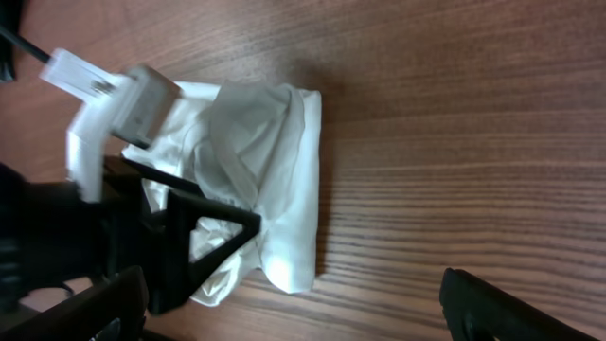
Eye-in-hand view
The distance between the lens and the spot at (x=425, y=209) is 22.1 cm.
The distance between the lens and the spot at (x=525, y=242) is 19.5 cm.
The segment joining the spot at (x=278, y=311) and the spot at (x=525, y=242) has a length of 22.8 cm.
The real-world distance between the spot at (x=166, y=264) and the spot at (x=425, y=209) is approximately 17.3 cm.
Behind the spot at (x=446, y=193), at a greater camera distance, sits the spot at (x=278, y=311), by 10.5 cm.
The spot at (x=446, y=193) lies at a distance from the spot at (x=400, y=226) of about 4.3 cm.
